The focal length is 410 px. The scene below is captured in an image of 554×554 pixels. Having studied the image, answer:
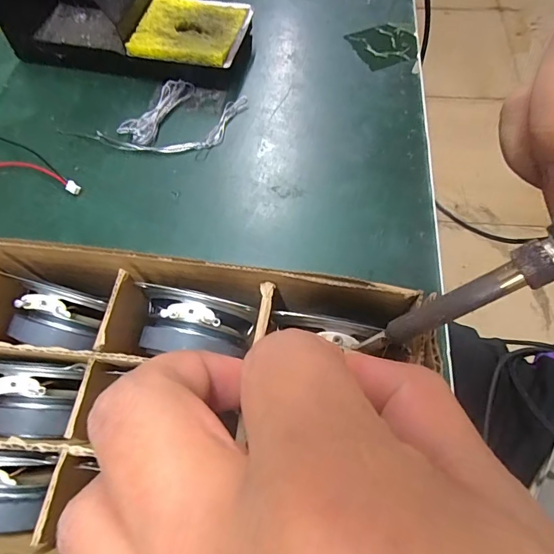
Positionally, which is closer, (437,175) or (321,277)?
(321,277)

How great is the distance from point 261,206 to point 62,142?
0.136 m

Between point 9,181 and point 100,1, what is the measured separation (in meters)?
0.122

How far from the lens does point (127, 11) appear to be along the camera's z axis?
0.267m

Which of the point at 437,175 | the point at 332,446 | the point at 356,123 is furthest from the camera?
the point at 437,175

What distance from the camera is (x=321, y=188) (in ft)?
0.793

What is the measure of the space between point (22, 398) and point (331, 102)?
0.787 feet

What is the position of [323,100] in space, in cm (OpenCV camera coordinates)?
(3.1, -11.7, 27.2)

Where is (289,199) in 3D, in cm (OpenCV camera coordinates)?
(0.7, -4.5, 23.7)

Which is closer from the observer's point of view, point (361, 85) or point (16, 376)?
point (16, 376)

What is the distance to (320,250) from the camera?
221mm

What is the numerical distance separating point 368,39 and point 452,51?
146.9 centimetres

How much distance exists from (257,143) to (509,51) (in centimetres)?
168.5

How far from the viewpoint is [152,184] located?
24.3 cm

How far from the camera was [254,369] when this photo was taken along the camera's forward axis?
0.305 ft

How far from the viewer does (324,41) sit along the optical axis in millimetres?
303

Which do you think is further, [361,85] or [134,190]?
[361,85]

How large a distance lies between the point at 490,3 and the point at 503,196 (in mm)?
998

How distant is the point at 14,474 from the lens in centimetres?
13.0

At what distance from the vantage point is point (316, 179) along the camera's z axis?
24.5 centimetres

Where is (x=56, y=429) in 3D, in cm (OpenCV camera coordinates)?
(-7.7, 5.3, 14.2)

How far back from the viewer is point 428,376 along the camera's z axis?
0.117m

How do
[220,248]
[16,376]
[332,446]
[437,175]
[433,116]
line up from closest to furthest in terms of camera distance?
[332,446]
[16,376]
[220,248]
[437,175]
[433,116]
